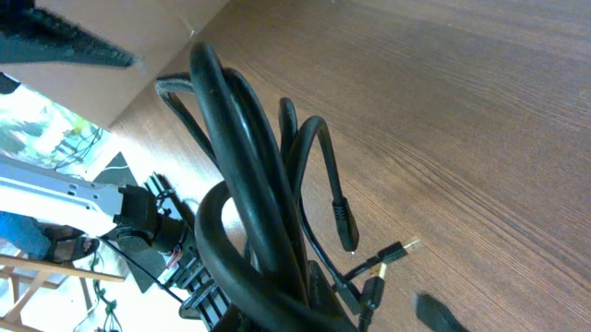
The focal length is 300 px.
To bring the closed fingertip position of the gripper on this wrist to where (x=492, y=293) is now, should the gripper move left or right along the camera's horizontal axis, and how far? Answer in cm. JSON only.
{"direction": "right", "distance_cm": 23.3}

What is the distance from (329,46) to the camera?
64.9cm

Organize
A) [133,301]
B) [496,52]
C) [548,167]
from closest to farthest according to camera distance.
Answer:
[548,167] < [496,52] < [133,301]

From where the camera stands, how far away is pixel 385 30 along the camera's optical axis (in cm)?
59.9

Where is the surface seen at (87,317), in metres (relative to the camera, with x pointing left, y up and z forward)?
(1.186, -0.879, 1.711)

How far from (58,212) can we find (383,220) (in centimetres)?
43.8

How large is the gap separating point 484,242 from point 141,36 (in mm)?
935

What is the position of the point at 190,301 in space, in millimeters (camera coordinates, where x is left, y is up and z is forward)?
(164, -218, 479)

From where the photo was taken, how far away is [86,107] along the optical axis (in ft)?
2.80

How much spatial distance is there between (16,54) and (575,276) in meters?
0.51

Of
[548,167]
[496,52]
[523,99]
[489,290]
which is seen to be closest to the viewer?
[489,290]

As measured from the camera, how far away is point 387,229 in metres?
0.43

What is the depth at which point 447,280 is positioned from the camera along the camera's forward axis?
0.37m

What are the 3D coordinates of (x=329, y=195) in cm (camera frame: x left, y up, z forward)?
(-5.9, -5.0, 49.2)

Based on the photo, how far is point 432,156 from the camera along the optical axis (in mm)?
446

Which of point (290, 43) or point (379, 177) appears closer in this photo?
point (379, 177)

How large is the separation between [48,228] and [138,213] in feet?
4.86

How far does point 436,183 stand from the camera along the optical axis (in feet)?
1.40

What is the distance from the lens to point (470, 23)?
520 mm

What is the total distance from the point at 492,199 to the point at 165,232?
0.50 metres

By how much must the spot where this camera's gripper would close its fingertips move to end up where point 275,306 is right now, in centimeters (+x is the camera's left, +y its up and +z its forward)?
(0.3, 0.7, -3.6)

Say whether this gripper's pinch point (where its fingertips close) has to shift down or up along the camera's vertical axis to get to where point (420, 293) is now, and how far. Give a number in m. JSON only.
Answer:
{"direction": "down", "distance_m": 0.127}

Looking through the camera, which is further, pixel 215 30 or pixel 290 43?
pixel 215 30

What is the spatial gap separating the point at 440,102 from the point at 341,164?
0.19m

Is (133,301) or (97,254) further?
(97,254)

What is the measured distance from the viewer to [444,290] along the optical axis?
0.37m

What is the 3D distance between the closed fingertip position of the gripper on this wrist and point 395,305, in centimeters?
34.8
